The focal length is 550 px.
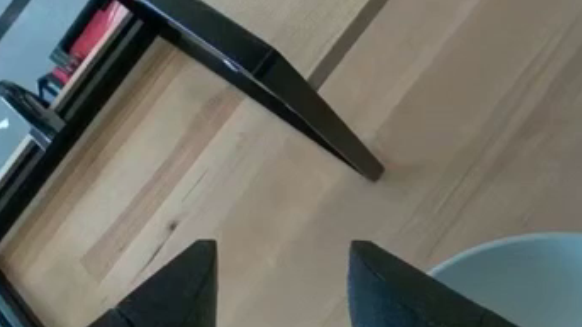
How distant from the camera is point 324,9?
0.205m

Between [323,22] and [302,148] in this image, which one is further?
[302,148]

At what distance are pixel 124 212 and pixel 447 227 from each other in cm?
21.4

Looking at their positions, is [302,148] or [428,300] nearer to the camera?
[428,300]

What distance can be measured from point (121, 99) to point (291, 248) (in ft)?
0.586

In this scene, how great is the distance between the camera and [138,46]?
0.409 m

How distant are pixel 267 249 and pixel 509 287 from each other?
136 millimetres

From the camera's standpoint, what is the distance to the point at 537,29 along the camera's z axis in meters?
0.330

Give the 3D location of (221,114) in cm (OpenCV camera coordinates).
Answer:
(-4.9, -3.4, 37.8)

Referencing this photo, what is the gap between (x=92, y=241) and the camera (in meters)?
0.381

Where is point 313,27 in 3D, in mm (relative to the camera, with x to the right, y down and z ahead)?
(8, -50, 205)

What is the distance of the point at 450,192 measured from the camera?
0.317m

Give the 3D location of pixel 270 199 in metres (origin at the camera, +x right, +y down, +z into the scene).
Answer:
(-0.014, 0.023, 0.349)

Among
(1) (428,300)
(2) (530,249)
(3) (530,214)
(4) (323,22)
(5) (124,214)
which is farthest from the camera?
(5) (124,214)

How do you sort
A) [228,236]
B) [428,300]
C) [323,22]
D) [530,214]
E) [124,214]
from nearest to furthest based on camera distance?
[428,300], [323,22], [530,214], [228,236], [124,214]

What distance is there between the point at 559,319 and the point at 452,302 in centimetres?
23.7

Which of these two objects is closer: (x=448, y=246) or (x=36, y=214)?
(x=448, y=246)

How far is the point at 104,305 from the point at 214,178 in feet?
0.379

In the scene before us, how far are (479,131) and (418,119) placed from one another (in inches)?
1.36

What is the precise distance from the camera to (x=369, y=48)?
0.359m

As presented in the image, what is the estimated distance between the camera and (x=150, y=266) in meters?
0.361

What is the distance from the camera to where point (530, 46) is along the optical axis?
0.328 metres

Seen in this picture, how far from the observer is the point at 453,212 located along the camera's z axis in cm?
31.4
